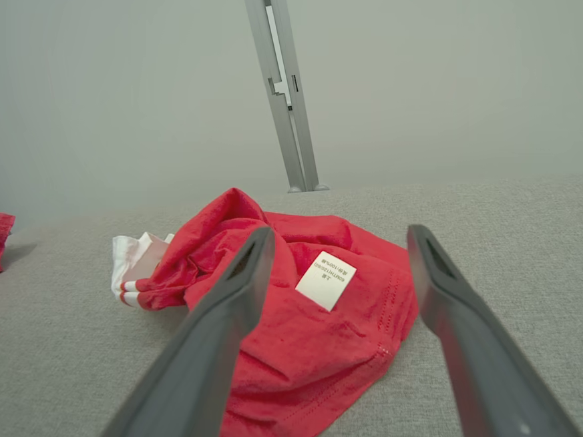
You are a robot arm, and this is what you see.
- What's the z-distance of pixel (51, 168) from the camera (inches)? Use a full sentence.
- Along the camera's viewing axis, pixel (51, 168) is 39 in out.
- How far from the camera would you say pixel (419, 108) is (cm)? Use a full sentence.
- From the lens, pixel (419, 108) is about 68 cm away.
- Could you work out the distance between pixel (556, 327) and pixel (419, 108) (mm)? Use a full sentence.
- The distance from pixel (556, 327) to pixel (419, 108) is 569 mm.
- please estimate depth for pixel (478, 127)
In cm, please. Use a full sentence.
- In this image, the depth of pixel (478, 127) is roughly 67 cm.
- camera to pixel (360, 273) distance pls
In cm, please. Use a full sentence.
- From the lens, pixel (360, 273) is about 23 cm away.
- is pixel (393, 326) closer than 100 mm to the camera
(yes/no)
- no
